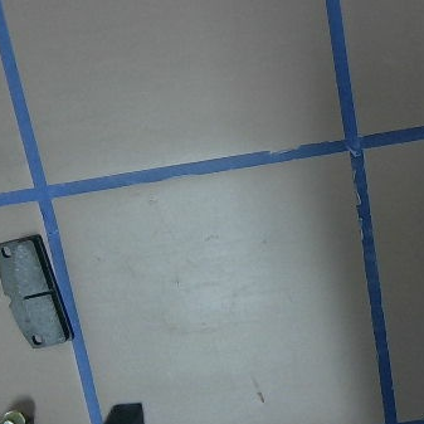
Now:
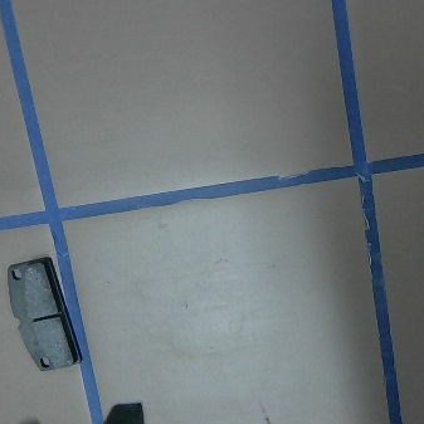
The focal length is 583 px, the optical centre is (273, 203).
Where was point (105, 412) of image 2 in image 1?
[98, 388]
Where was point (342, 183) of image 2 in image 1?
[333, 157]
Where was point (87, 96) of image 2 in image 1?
[74, 70]
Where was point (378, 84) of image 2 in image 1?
[369, 57]
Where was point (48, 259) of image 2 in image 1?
[38, 237]
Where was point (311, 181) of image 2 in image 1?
[302, 156]
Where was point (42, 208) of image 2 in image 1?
[30, 185]
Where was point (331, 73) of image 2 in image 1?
[322, 46]
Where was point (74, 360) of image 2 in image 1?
[66, 337]
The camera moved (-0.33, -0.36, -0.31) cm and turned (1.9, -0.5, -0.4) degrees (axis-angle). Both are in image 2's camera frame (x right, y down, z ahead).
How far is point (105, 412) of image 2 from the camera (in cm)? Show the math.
Same point in image 1: (98, 388)
Lens distortion: small
Corrected for the turn = (98, 388) rotated by (-1.9, 0.5, 0.4) degrees = (100, 408)
Shift in x = 100 − 105 = -5 px, too small to triangulate
Depth by eye ≈ 47.7 cm
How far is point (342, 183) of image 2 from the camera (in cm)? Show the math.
Same point in image 1: (333, 157)
Lens distortion: small
Corrected for the turn = (333, 157) rotated by (-1.9, 0.5, 0.4) degrees = (338, 177)
Shift in y = 177 − 183 = -6 px, too small to triangulate
Depth by eye ≈ 44.2 cm
